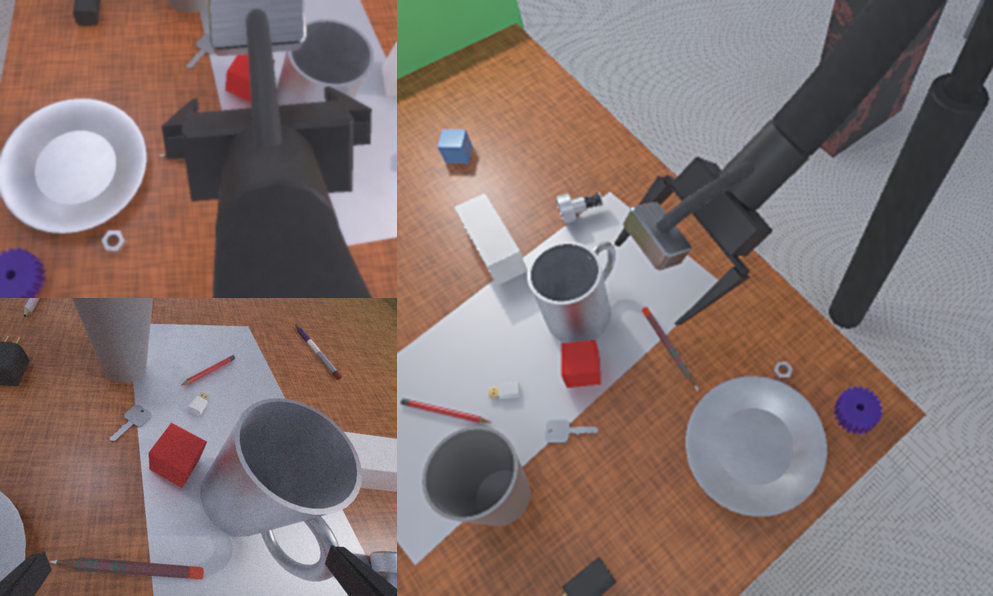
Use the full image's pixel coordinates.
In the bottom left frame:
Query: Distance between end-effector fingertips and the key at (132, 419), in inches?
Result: The Euclidean distance from the gripper fingertips to the key at (132, 419) is 7.5in.
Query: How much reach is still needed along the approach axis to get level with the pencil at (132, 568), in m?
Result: The along-axis distance from the fingertips to the pencil at (132, 568) works out to 0.062m.
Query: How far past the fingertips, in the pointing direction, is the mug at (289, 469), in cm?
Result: The mug at (289, 469) lies ahead of the gripper tips, along the gripper axis, by 11.1cm.
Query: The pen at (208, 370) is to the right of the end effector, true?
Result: yes
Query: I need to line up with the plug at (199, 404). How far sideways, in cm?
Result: Centering the tool tip on the plug at (199, 404) calls for a sideways translation of 1.8cm right.
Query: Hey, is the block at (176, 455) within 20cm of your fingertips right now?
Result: yes
